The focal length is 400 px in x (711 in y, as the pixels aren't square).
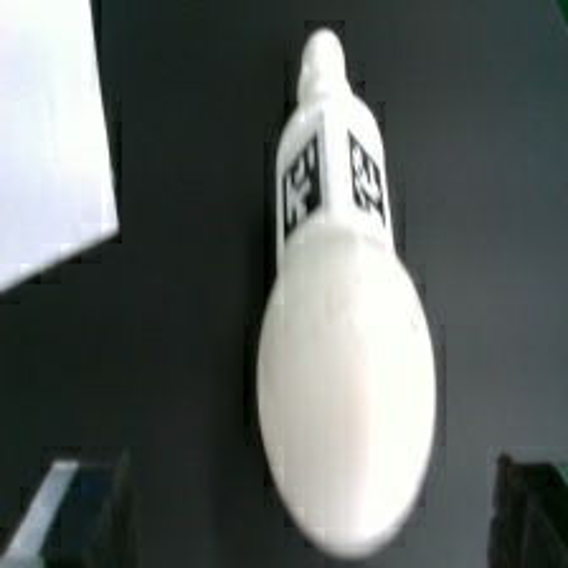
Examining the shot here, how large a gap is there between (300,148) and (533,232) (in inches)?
4.68

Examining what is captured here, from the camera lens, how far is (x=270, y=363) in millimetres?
124

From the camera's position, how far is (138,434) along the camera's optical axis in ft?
0.525

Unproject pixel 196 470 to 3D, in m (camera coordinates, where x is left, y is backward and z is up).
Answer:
(0.036, -0.158, -0.042)

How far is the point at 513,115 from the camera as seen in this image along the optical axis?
0.206 meters

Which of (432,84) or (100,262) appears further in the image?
(432,84)

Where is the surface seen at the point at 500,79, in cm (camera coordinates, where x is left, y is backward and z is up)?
(-11.1, -21.1, 5.9)

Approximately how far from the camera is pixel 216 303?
0.174m

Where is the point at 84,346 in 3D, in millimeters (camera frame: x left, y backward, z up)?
(84, -167, -16)

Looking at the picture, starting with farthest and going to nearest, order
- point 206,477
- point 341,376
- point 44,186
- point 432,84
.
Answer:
point 432,84 → point 44,186 → point 206,477 → point 341,376

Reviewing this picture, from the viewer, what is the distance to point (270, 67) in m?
0.205

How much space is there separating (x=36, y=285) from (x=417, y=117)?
0.181 meters

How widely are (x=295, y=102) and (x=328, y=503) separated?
0.397ft

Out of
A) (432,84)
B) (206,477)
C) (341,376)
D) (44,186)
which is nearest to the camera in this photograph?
(341,376)

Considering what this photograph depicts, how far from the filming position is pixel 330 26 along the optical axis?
0.213 m

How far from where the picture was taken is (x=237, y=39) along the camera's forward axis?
20.7 centimetres

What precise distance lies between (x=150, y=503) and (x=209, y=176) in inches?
3.33

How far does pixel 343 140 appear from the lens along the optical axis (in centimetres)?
14.6

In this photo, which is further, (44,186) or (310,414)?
(44,186)

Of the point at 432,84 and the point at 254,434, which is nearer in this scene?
the point at 254,434

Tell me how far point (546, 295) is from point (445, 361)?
0.174 ft

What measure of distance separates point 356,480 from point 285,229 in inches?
2.31

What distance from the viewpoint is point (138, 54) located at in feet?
0.663
